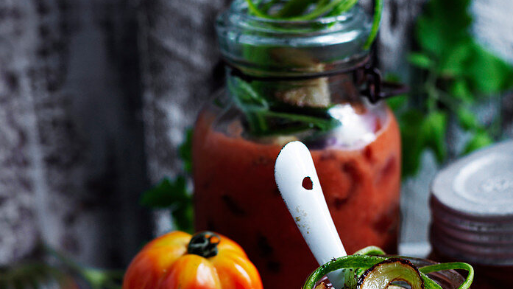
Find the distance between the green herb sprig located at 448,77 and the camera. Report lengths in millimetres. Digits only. 677
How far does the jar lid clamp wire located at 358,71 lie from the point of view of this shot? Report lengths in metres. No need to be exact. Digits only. 0.57
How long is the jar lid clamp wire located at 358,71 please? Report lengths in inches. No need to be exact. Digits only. 3
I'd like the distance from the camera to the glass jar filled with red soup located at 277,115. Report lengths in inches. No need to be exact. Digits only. 22
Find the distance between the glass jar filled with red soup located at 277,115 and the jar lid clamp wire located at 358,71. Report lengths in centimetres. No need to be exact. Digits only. 5
